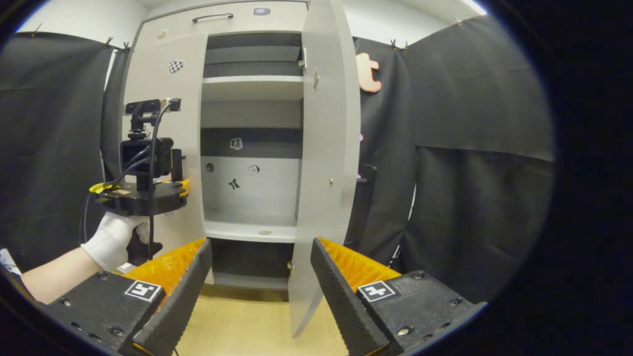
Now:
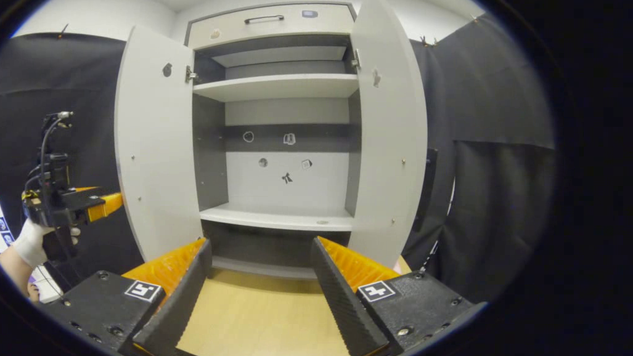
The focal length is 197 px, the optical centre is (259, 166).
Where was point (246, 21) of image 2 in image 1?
[194, 20]
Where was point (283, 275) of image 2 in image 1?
[231, 284]
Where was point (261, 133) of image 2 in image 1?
[207, 138]
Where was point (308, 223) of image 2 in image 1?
[250, 233]
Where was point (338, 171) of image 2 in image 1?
[285, 178]
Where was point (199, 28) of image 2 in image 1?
[149, 28]
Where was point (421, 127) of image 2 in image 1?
[355, 138]
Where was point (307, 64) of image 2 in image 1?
[259, 66]
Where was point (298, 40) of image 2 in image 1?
[245, 40]
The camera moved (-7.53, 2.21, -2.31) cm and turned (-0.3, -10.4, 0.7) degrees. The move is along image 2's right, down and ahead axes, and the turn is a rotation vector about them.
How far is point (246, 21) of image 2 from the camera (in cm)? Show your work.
Match in image 1: (194, 20)
Lens distortion: too large to triangulate
Depth ~ 43.3 cm
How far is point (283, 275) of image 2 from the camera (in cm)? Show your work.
Match in image 1: (231, 284)
Lens distortion: too large to triangulate
Depth ~ 61.0 cm
